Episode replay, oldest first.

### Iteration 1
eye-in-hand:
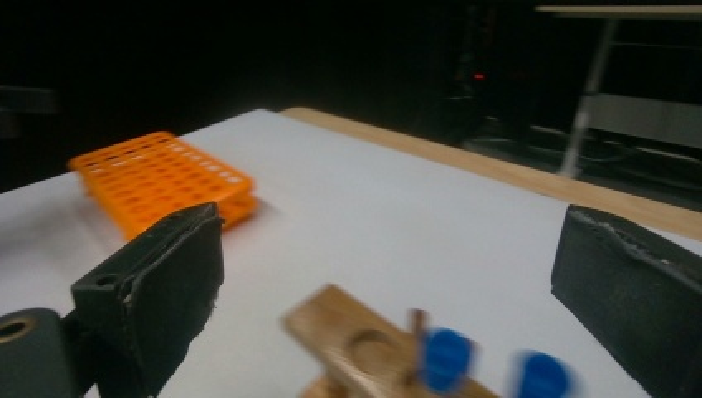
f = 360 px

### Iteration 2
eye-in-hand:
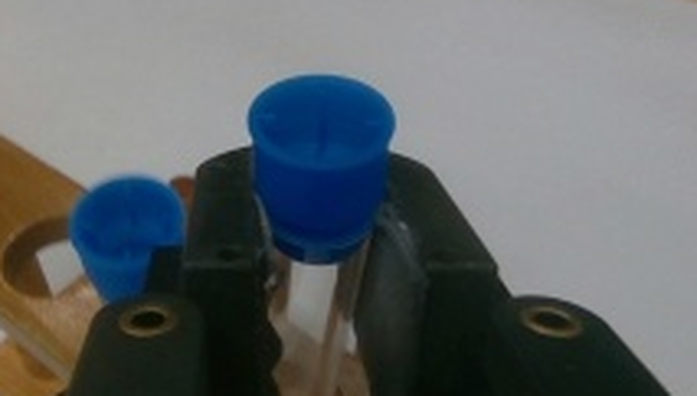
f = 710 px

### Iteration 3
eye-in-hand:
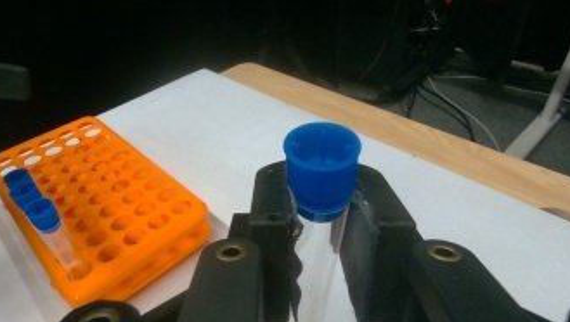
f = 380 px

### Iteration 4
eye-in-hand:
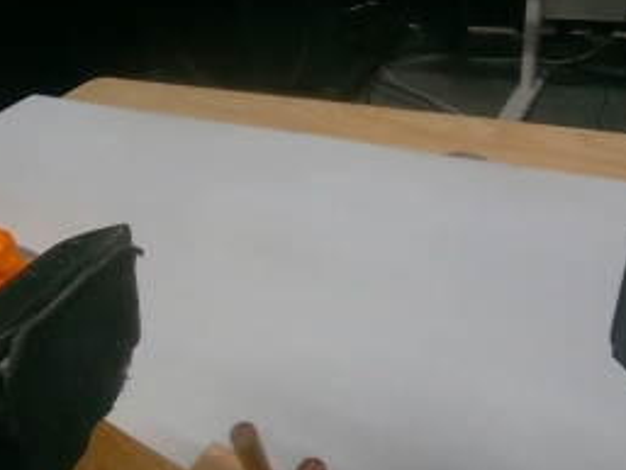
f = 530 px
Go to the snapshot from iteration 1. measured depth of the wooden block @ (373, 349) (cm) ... 16.3
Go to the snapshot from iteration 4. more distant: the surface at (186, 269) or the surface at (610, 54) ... surface at (610, 54)
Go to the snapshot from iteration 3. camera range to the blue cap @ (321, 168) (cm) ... 7.1
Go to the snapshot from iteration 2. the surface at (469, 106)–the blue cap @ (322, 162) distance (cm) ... 25.2
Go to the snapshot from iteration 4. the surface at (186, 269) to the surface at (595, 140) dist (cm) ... 34.5
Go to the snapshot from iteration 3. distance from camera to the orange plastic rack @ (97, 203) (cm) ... 34.0
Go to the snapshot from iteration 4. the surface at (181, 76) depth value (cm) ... 172.6
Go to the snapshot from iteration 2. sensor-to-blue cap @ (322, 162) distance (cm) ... 7.3
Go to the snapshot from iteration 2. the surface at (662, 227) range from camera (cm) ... 27.3
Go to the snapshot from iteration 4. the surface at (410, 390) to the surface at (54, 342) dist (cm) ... 22.5
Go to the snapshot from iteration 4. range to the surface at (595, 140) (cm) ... 43.4
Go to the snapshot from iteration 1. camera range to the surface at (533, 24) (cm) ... 153.4
